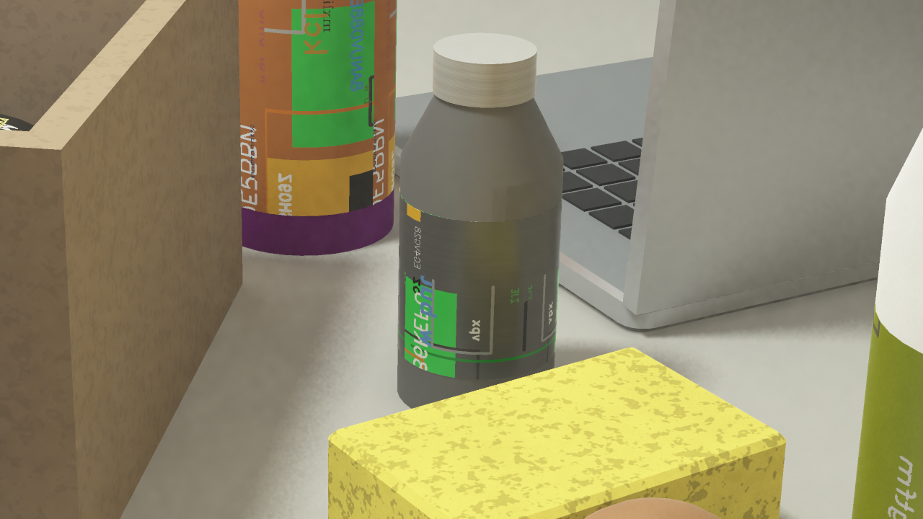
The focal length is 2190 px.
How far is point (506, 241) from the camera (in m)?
0.63
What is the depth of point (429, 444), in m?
0.56
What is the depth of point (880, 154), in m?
0.73
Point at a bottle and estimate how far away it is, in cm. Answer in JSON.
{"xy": [478, 225], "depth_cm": 62.6}
